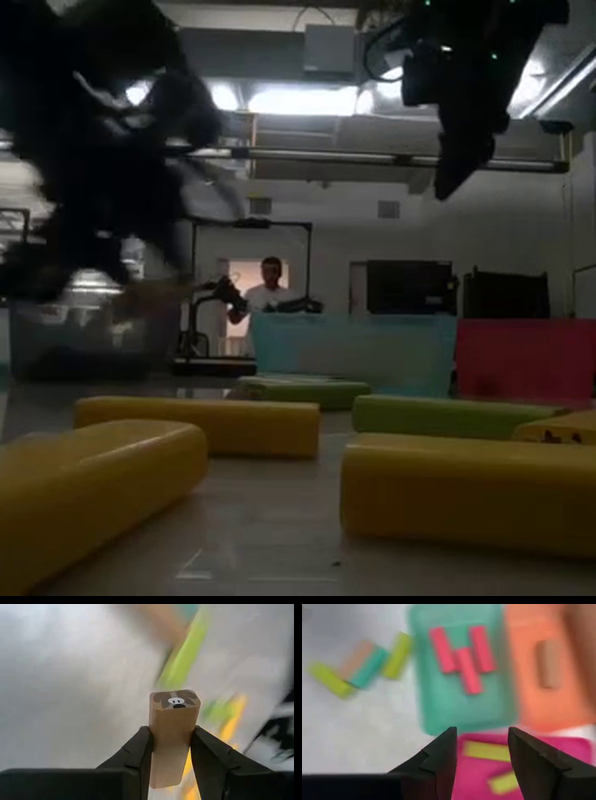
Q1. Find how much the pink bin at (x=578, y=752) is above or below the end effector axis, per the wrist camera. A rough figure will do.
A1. down: 9 centimeters

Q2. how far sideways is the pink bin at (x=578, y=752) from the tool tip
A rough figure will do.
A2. right: 15 centimeters

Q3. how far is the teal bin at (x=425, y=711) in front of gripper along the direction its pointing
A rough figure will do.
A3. 17 centimeters

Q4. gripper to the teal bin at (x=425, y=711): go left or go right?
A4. left

